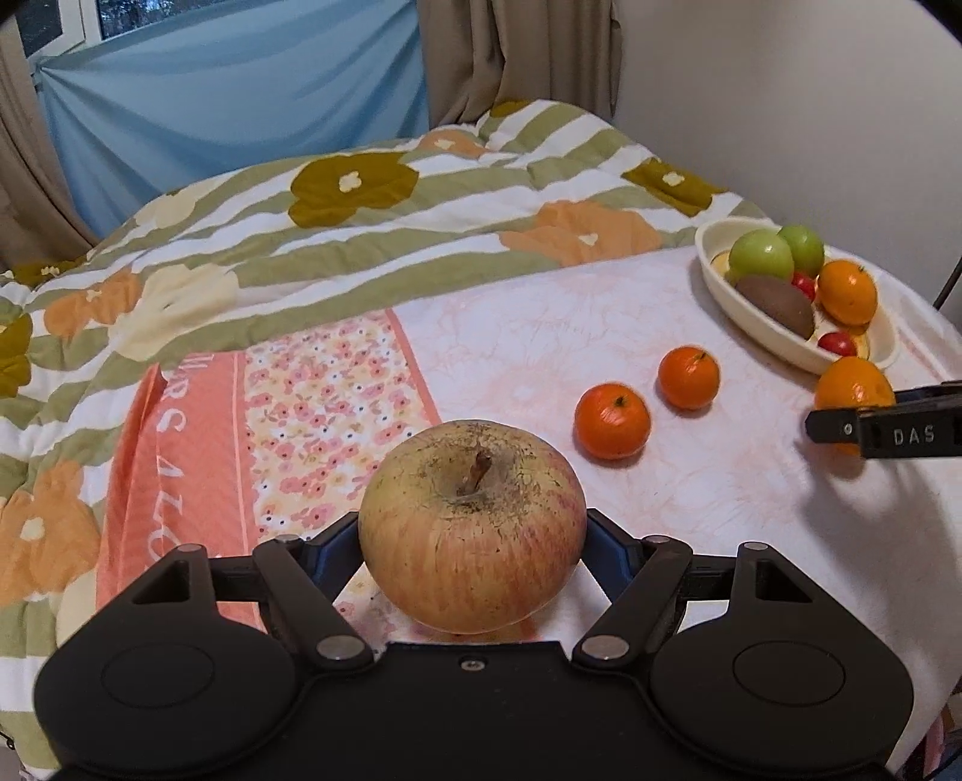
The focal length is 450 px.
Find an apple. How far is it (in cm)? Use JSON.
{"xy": [472, 521], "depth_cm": 11.1}
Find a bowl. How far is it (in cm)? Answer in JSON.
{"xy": [716, 237], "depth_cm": 32.2}
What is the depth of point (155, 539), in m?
0.166
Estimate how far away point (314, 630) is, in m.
0.065
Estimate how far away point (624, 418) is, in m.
0.201
